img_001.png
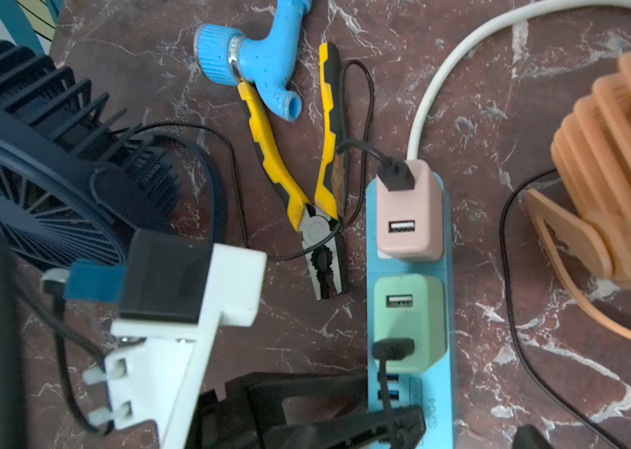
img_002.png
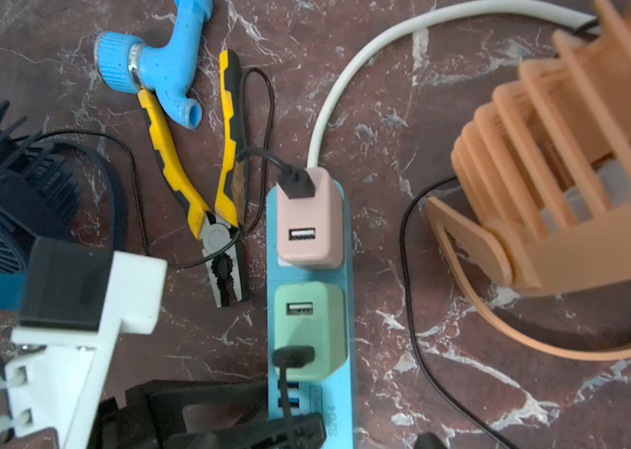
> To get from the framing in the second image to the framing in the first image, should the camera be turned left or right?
left
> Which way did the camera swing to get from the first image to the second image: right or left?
right
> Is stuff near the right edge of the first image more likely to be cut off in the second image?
no
